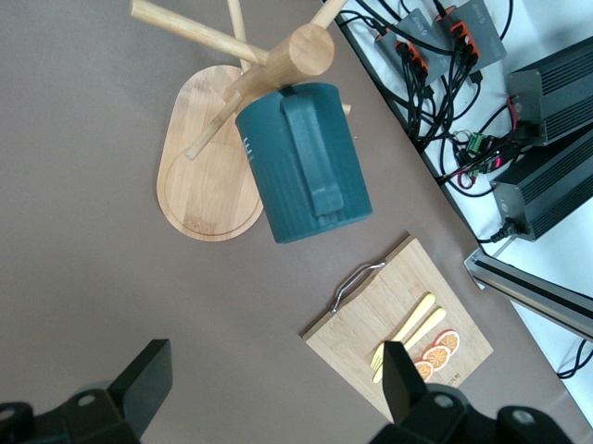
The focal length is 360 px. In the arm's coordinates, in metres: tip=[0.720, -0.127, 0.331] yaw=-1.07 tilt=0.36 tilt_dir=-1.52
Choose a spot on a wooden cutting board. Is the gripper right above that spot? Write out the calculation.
Wooden cutting board: pixel (346, 337)
Where the gripper would land: (209, 218)
Error right in the picture ~ 0.198 m
Error up in the picture ~ -0.212 m
Picture right, in the arm's axes = (cos(yaw), sin(yaw)) = (cos(-1.07), sin(-1.07)) = (0.480, -0.877)
Picture up, in the arm's axes = (-sin(yaw), cos(yaw)) = (0.877, 0.480)
Move = error right * picture right + error up * picture up = 0.198 * (0.480, -0.877) + (-0.212) * (0.877, 0.480) = (-0.091, -0.275) m
Goal = tip + move = (0.720, -0.127) + (-0.091, -0.275) = (0.629, -0.402) m
Length of the move = sqrt((-0.091)**2 + (-0.275)**2) = 0.290 m
Lined up (within 0.02 m)? 0.290 >= 0.02, so no
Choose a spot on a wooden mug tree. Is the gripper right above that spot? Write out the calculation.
Wooden mug tree: pixel (207, 191)
Where the gripper would land: (209, 218)
Error right in the picture ~ 0.001 m
Error up in the picture ~ 0.035 m
Picture right, in the arm's axes = (cos(yaw), sin(yaw)) = (cos(-1.07), sin(-1.07)) = (0.480, -0.877)
Picture up, in the arm's axes = (-sin(yaw), cos(yaw)) = (0.877, 0.480)
Move = error right * picture right + error up * picture up = 0.001 * (0.480, -0.877) + 0.035 * (0.877, 0.480) = (0.031, 0.016) m
Goal = tip + move = (0.720, -0.127) + (0.031, 0.016) = (0.751, -0.111) m
Length of the move = sqrt(0.031**2 + 0.016**2) = 0.035 m
Lined up (within 0.02 m)? 0.035 >= 0.02, so no
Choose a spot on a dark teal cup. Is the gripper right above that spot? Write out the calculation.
Dark teal cup: pixel (295, 133)
Where the gripper would land: (209, 218)
Error right in the picture ~ 0.034 m
Error up in the picture ~ 0.102 m
Picture right, in the arm's axes = (cos(yaw), sin(yaw)) = (cos(-1.07), sin(-1.07)) = (0.480, -0.877)
Picture up, in the arm's axes = (-sin(yaw), cos(yaw)) = (0.877, 0.480)
Move = error right * picture right + error up * picture up = 0.034 * (0.480, -0.877) + 0.102 * (0.877, 0.480) = (0.106, 0.019) m
Goal = tip + move = (0.720, -0.127) + (0.106, 0.019) = (0.826, -0.108) m
Length of the move = sqrt(0.106**2 + 0.019**2) = 0.108 m
Lined up (within 0.02 m)? 0.108 >= 0.02, so no
